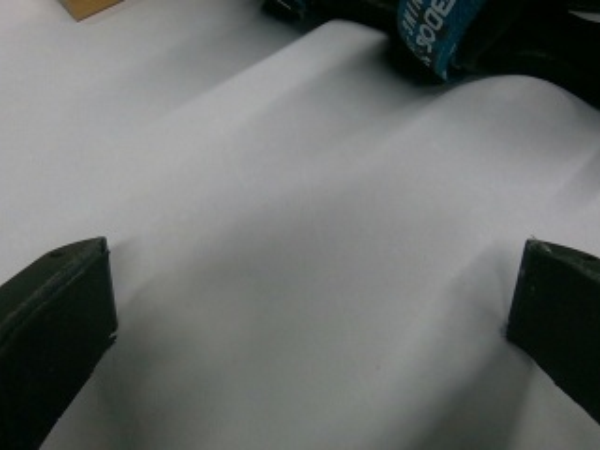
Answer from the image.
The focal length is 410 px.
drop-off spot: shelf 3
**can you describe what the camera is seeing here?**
a pale, softly rippled surface fills most of the view, with a dark gripper finger on each side. at the top right there's a black object with a blue band that has pale lettering, and a bit of something tan pokes in at the top left corner.

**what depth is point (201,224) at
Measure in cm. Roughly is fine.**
11cm.

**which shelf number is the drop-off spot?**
shelf 3

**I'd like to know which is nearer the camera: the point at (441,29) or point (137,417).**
Point (137,417).

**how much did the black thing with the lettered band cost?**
can't tell from the photo

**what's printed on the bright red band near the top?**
the band is blue, not red, with pale lettering on it

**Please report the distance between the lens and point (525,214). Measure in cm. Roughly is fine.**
10cm.

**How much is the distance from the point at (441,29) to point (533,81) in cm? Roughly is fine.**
5cm.

